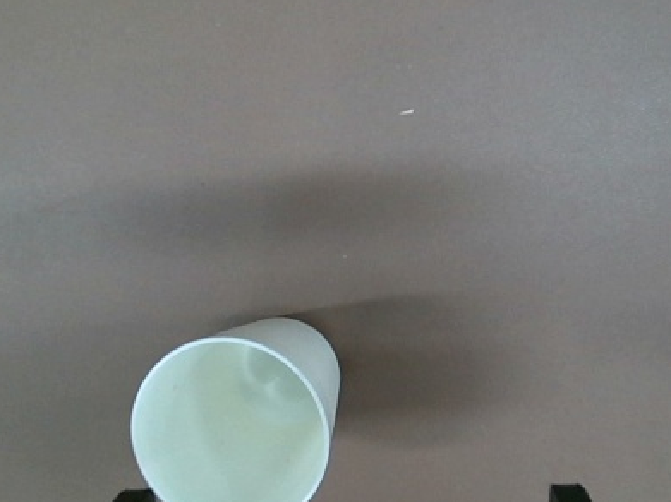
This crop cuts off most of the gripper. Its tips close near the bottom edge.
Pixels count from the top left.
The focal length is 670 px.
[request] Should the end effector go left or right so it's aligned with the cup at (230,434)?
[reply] left
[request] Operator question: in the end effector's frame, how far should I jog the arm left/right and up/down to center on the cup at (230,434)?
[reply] 0.062m left; 0.035m down
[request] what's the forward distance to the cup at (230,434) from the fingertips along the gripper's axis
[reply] 0.128m
